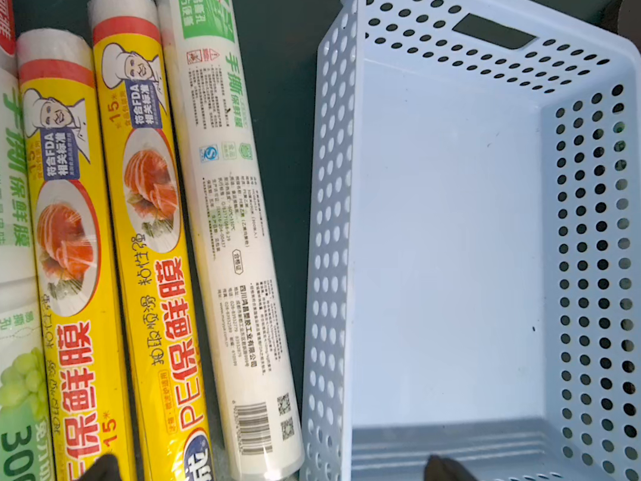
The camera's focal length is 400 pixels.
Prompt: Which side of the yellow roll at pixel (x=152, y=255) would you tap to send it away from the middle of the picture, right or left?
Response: Right

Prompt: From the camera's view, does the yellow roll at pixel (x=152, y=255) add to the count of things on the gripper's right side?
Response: No

